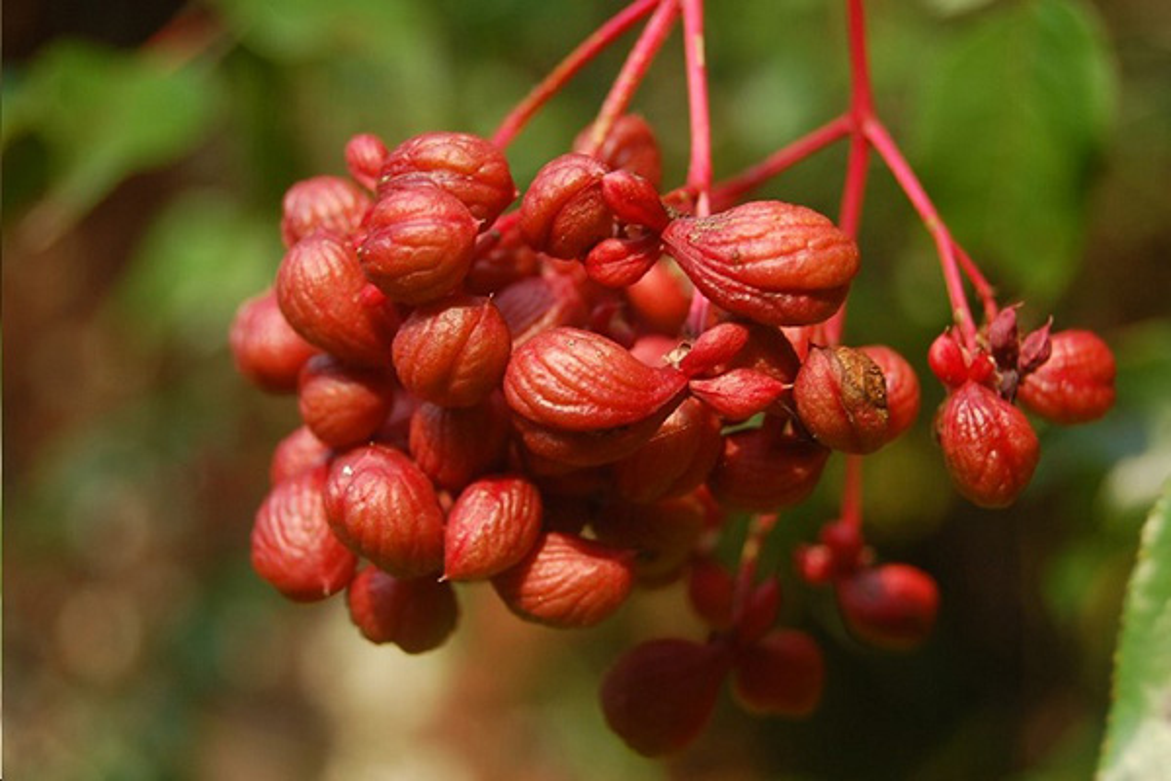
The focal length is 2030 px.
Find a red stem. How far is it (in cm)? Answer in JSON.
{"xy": [929, 223], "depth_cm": 14.5}
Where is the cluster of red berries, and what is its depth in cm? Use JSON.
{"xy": [598, 412], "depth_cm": 12.6}
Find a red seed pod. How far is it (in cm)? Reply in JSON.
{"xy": [767, 260], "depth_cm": 12.6}
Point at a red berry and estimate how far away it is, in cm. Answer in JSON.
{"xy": [299, 541], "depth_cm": 14.1}
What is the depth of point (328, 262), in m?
0.136
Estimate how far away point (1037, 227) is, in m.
0.189
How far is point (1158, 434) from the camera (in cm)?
19.0
